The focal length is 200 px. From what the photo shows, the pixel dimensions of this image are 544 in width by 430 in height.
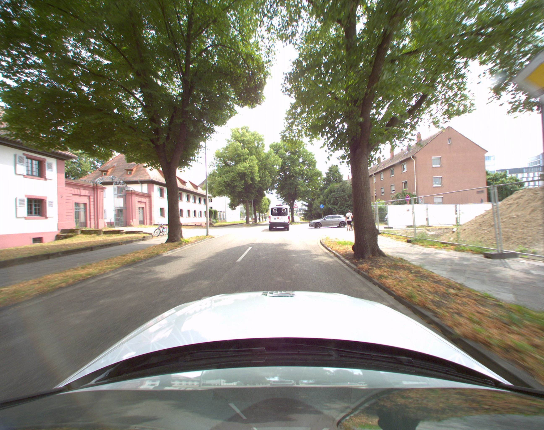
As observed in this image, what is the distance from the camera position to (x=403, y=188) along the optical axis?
1247 inches

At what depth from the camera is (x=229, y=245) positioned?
1047 centimetres

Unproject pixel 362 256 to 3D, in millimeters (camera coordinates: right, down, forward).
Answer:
(2590, 1245, 6060)

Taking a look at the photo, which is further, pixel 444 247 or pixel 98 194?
pixel 98 194

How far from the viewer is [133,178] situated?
94.3ft

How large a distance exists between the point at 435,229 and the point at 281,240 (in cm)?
1223

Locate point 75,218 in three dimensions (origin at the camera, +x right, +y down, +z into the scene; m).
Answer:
(-18.07, 0.42, 18.32)

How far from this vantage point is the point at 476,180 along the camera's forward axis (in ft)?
91.6

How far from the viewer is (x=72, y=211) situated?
18006 mm

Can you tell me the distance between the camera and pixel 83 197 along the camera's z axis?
19217 mm

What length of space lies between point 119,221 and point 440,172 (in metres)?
45.4

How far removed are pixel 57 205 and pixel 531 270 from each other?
26390 millimetres

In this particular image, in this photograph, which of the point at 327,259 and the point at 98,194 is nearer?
the point at 327,259

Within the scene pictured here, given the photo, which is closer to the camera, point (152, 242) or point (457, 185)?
point (152, 242)

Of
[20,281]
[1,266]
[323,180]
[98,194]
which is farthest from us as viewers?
[323,180]

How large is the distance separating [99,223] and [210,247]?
17817 millimetres

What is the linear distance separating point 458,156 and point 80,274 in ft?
128

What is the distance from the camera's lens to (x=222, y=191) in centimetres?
3036

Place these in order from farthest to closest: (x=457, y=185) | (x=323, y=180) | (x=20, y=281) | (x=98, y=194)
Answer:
(x=323, y=180)
(x=457, y=185)
(x=98, y=194)
(x=20, y=281)

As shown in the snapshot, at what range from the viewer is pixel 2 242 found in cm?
1316

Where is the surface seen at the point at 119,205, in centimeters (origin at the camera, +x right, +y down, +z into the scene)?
(-2217, -113, 2886)

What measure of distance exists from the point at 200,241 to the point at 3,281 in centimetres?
755

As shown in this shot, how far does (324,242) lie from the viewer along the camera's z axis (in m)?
10.3
